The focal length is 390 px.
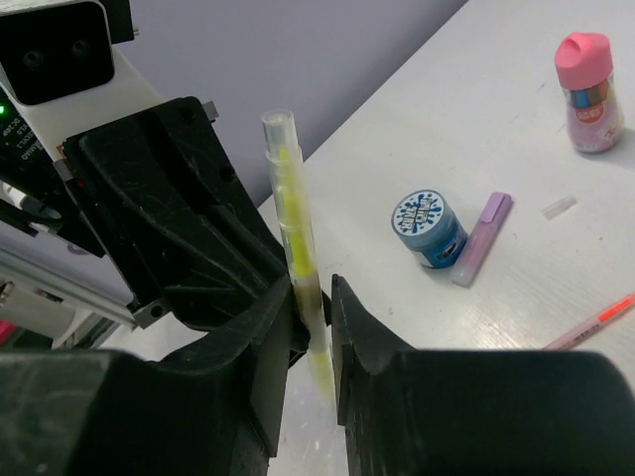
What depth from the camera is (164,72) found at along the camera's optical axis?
0.622 metres

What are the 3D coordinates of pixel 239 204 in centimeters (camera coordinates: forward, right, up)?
(17.4, -3.9, 1.4)

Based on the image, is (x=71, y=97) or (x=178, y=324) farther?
(x=178, y=324)

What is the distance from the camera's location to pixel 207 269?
166 mm

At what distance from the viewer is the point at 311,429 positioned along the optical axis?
0.424 m

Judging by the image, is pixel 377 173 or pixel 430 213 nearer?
pixel 430 213

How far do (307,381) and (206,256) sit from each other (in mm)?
348

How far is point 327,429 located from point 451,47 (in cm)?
63.7

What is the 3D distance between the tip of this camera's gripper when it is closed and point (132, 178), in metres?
0.086

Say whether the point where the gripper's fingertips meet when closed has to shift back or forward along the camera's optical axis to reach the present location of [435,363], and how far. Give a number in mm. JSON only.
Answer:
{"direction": "back", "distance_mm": 110}

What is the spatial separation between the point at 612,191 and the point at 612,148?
0.185ft

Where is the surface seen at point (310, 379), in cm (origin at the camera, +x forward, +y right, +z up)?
(46.0, -1.9, -17.1)

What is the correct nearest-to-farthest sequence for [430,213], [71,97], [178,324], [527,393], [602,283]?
[527,393]
[71,97]
[602,283]
[430,213]
[178,324]

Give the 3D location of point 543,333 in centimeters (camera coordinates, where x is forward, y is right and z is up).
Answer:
(34.7, 19.5, -8.9)

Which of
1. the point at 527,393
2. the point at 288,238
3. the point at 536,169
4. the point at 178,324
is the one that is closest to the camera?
the point at 527,393

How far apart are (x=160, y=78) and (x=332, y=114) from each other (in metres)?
0.321

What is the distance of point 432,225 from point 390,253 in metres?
0.110

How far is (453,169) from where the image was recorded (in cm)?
51.8

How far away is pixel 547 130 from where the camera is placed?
464mm

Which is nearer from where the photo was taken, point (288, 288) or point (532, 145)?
point (288, 288)

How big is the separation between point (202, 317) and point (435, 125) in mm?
501

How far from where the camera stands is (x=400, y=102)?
0.674 meters

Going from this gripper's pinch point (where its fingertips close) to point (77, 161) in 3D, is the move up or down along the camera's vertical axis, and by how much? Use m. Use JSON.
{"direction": "up", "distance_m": 0.050}

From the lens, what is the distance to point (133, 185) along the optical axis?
0.159 metres

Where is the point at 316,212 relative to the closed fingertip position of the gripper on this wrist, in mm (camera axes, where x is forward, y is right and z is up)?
(490, -11, 56)

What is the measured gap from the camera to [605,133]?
387 millimetres

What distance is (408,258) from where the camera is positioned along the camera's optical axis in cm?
48.1
